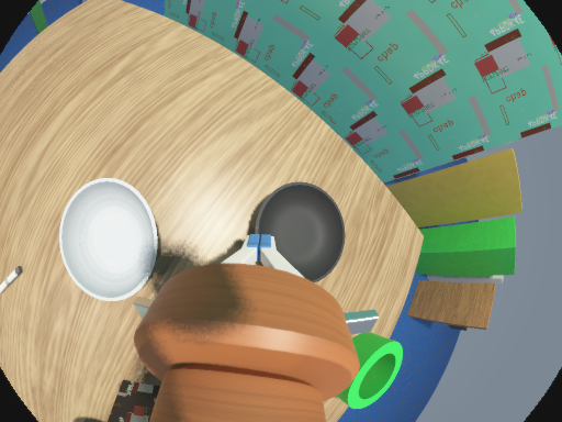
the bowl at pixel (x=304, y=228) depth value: 21.3 cm
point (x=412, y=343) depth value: 141.6 cm
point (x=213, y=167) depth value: 18.6 cm
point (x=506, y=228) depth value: 65.6 cm
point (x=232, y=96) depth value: 20.4 cm
